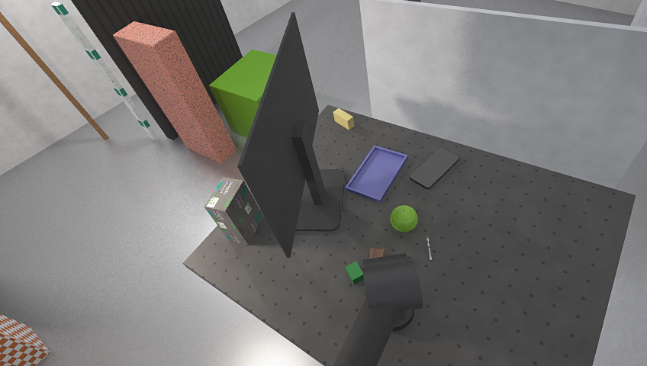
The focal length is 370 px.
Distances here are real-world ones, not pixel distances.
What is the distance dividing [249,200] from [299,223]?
0.495 feet

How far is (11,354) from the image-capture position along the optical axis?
5.455 feet

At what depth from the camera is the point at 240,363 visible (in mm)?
1615

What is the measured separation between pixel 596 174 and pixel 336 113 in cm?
91.8

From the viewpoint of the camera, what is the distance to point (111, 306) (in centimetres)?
191.5

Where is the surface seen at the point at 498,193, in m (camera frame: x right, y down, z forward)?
(0.468, 0.027, 0.983)

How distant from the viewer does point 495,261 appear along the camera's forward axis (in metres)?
0.868

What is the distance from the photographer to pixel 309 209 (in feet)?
3.455

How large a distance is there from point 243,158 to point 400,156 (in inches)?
24.96

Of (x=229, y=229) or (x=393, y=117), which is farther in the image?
(x=393, y=117)

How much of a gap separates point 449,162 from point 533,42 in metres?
0.431

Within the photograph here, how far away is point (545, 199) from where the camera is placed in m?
0.946

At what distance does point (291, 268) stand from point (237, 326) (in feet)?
3.105

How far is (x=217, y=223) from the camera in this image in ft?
3.212

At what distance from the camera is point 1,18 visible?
213.3 centimetres

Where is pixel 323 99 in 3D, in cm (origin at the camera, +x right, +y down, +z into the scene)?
(0.3, -61.1, 269.0)

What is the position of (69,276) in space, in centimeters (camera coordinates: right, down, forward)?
(-144.8, 53.2, 209.4)

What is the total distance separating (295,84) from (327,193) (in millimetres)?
333

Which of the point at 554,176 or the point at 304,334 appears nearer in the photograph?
the point at 304,334

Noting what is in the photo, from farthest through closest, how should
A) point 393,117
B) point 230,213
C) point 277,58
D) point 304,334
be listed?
point 393,117, point 230,213, point 304,334, point 277,58

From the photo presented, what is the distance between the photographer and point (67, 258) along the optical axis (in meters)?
2.182

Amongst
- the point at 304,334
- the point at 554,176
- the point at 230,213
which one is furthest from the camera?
the point at 554,176

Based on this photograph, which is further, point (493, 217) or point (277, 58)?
point (493, 217)
